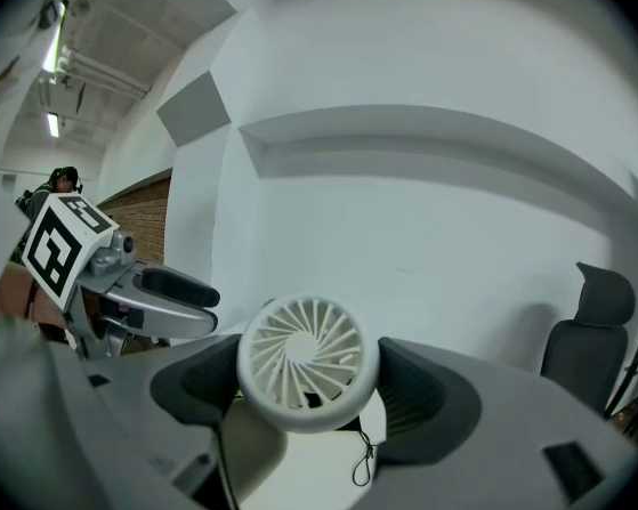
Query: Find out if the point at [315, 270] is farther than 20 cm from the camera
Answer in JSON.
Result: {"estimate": true}
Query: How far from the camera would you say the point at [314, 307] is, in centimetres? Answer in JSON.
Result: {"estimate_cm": 8.1}
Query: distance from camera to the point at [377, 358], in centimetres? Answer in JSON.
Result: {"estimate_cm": 6.8}
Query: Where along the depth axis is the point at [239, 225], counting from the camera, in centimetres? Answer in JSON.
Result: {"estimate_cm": 61.6}
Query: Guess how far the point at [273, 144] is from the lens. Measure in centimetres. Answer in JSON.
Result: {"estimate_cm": 63.8}
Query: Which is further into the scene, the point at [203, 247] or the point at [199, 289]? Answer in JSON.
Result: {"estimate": "point at [203, 247]"}
